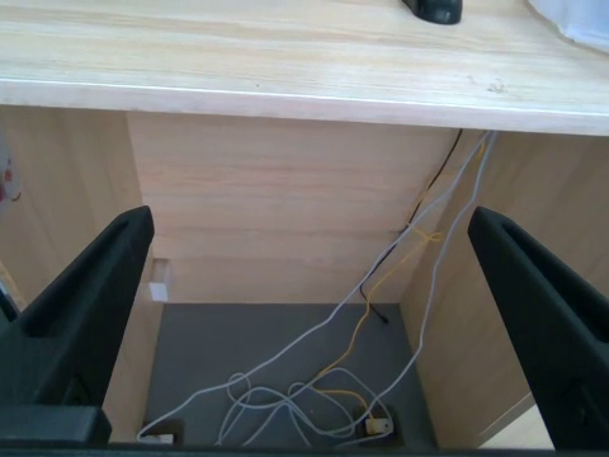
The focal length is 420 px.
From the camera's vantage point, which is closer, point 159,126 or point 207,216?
point 159,126

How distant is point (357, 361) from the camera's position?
3.906 feet

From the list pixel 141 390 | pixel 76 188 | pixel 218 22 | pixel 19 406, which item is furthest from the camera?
pixel 141 390

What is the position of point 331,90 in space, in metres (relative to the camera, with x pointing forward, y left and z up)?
(0.296, -0.019, 0.096)

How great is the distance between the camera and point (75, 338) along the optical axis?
8.1cm

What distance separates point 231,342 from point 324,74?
3.277ft

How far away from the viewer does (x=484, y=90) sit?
12.88 inches

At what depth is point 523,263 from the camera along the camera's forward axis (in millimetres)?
109

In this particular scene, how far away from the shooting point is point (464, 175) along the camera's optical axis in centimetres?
97.6

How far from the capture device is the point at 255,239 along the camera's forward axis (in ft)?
3.52

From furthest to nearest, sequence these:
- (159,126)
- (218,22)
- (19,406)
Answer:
(159,126) → (218,22) → (19,406)

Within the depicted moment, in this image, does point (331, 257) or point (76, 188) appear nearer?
point (76, 188)

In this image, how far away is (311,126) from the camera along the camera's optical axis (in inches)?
33.91

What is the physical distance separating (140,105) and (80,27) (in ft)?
0.40

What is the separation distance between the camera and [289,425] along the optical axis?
1.06m

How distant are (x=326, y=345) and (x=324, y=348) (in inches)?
0.46

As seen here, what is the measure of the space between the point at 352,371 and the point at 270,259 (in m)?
0.39

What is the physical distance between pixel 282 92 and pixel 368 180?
28.09 inches

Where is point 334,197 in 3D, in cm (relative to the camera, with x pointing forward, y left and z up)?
(100.2, -7.0, 7.3)

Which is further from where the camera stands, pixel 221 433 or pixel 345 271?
pixel 345 271

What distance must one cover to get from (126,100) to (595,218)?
673 millimetres

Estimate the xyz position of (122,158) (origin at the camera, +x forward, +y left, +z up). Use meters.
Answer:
(0.783, 0.346, 0.134)

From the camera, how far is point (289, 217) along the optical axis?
103.5 cm
